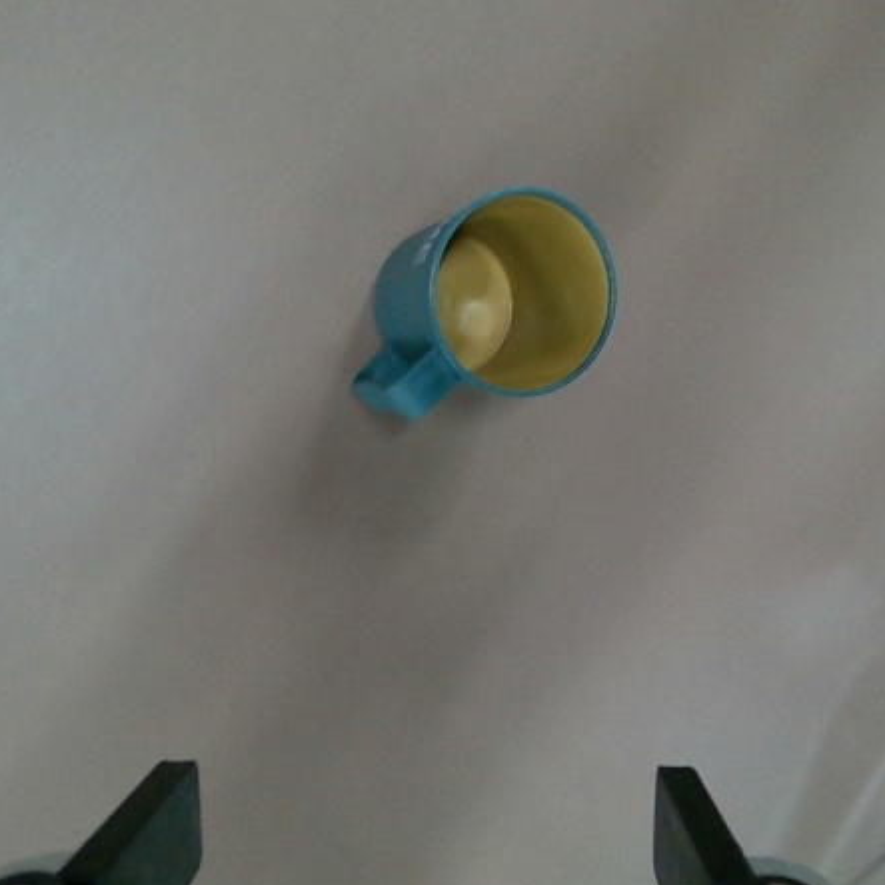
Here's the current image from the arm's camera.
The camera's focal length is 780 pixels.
Which way is the cup near (502, 300), left or right of the gripper jaws?
=> Right, judging by the image.
What depth does the camera see the cup near (502, 300) at?
=> About 405mm.
Based on the hand-eye camera, up or down to aim at the cup near (502, 300)?
=> In the picture, up.
